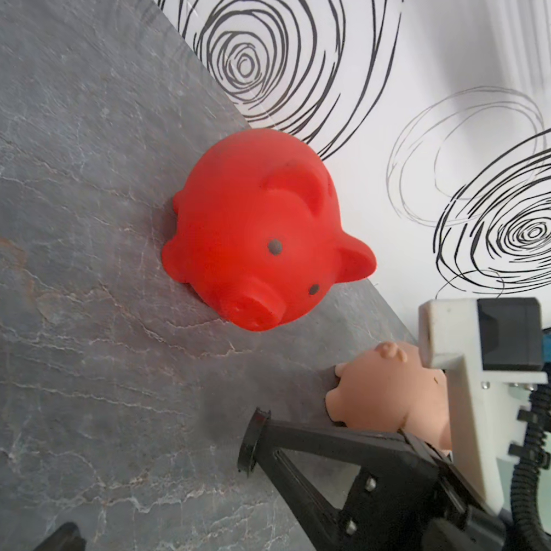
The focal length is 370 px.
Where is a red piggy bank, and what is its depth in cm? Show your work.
Position in the image: (262, 250)
Edges: (206, 152), (302, 314)
Size in pixels = √((302 - 206)² + (314 - 152)²) = 188 px
True size ≈ 10.4 cm
Distance from the camera = focal length × true size / size in pixels = 370 × 10.4 / 188 = 20.5 cm
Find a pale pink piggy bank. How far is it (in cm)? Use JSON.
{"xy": [389, 396], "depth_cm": 31.4}
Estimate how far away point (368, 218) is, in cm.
57.1
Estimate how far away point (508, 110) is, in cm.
44.2
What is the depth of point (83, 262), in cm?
18.8
